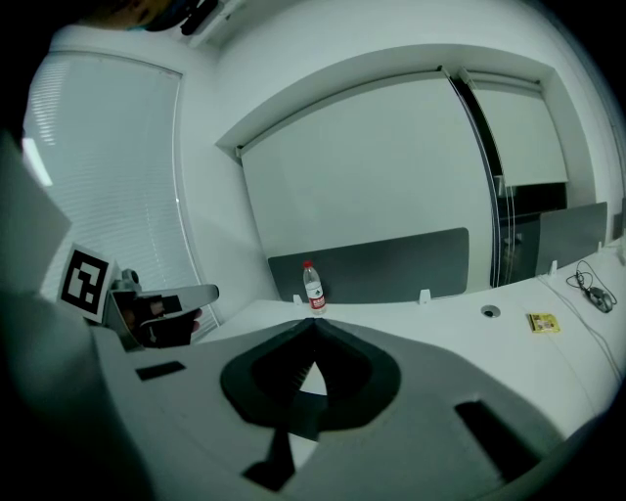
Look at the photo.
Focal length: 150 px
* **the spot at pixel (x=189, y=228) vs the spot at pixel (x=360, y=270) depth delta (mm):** 129
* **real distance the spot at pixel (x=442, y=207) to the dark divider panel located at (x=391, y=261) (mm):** 366
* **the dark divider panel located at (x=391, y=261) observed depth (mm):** 467
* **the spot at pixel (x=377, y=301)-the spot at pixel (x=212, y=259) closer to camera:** spot at pixel (x=377, y=301)
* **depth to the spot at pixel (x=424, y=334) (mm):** 319
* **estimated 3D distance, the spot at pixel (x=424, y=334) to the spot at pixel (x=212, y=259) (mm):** 995
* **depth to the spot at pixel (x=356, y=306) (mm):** 557
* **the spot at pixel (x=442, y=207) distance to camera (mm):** 503
